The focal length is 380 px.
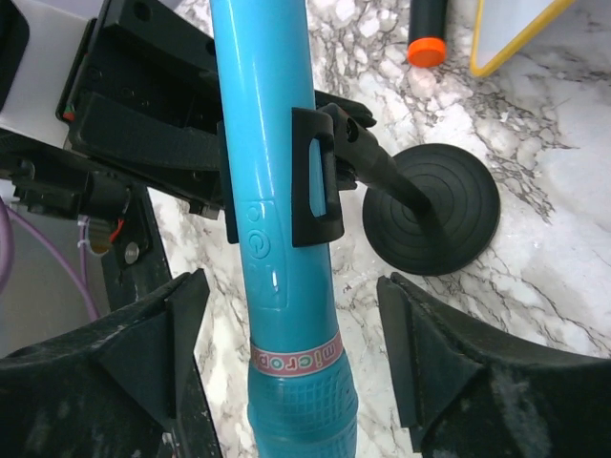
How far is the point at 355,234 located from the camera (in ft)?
1.156

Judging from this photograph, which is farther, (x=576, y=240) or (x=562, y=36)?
(x=562, y=36)

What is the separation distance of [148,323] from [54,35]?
136 millimetres

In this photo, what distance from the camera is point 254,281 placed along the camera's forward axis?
0.415 feet

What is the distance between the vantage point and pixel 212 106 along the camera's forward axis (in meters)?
0.198

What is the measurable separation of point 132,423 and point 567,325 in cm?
28.0

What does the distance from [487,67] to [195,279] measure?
0.831 ft

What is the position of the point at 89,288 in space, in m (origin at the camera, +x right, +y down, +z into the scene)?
(-0.333, 0.086, 0.564)

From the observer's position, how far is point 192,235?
469mm

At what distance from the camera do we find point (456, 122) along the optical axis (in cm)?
32.0

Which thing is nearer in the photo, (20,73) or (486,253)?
(20,73)

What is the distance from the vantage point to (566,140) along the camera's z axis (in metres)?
0.275

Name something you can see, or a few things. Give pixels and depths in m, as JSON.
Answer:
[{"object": "mic holder", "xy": [434, 205], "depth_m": 0.299}]

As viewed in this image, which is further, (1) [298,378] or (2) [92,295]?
(2) [92,295]

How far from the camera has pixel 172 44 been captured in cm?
16.3

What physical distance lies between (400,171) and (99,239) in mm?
473

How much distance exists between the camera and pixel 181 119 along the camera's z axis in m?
0.186

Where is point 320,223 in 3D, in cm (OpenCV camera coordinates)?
(0.4, -0.3, 12.4)
